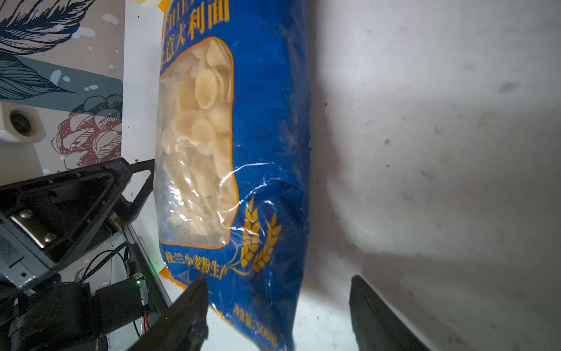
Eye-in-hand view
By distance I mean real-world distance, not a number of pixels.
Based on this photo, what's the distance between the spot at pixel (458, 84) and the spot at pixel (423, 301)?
8.6 centimeters

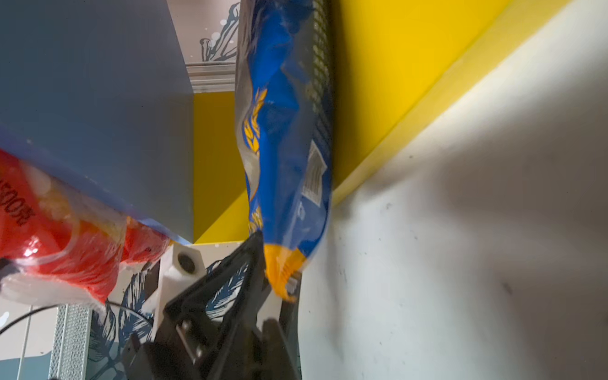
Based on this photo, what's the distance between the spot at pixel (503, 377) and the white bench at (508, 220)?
4.0 centimeters

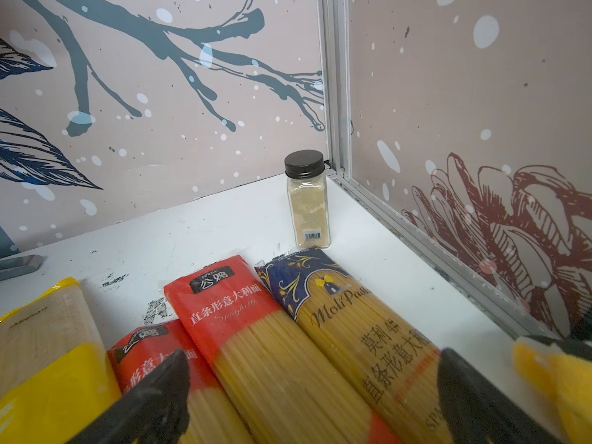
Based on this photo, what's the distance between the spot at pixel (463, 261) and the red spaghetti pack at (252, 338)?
28.3 centimeters

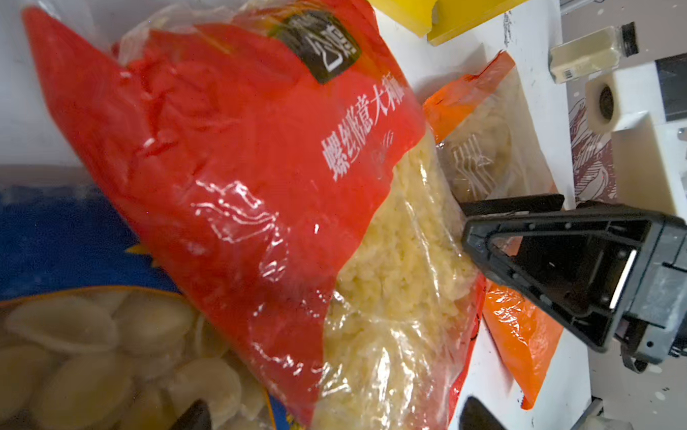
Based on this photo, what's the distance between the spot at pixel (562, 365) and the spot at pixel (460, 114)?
39.8 centimeters

